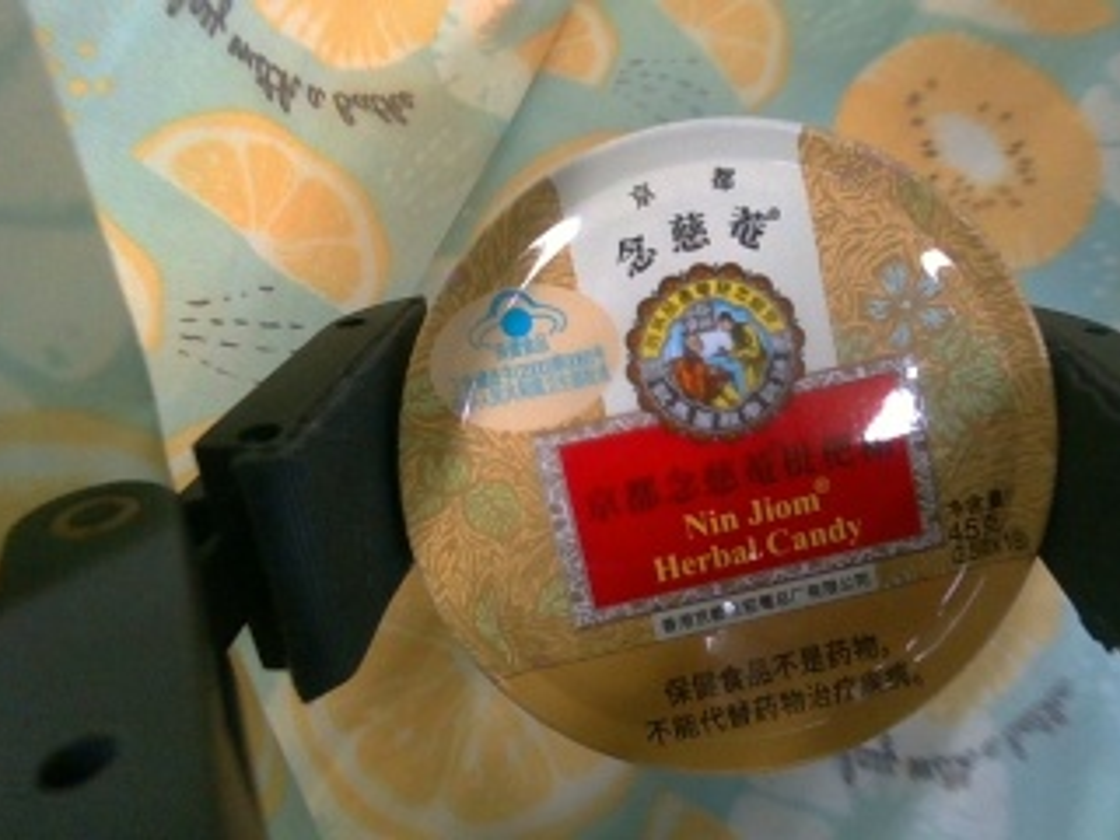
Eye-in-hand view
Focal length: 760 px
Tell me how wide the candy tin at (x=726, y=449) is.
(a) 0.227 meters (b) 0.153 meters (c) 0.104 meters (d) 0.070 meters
d
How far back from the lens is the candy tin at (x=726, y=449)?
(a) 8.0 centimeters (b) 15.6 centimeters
a
